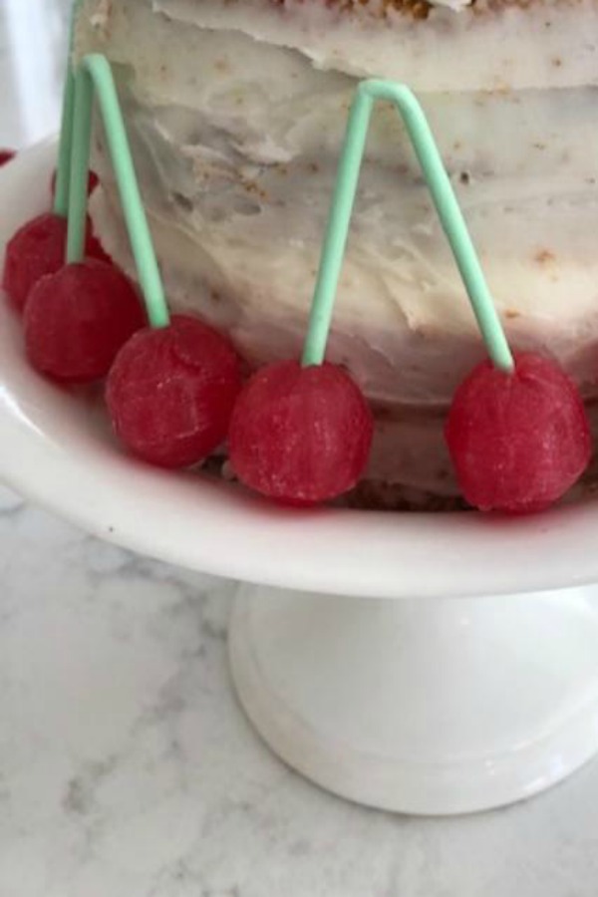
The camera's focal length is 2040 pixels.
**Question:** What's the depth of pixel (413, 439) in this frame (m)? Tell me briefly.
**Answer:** Close to 0.411 m.

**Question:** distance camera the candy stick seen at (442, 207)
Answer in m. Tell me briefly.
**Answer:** Depth: 0.367 m.

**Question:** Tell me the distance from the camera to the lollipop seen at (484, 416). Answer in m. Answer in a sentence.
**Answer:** Its depth is about 0.376 m.

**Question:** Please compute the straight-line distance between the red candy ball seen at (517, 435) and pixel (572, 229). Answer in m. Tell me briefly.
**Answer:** About 0.044 m, straight-line.

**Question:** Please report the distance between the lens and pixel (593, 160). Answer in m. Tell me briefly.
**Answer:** Close to 0.382 m.

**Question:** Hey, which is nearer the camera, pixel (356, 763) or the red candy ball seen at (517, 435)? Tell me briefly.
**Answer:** The red candy ball seen at (517, 435).

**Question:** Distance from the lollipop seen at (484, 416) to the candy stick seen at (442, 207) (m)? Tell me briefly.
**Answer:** 0.039 m or so.

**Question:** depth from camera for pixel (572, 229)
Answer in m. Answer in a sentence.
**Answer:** The depth is 0.390 m.

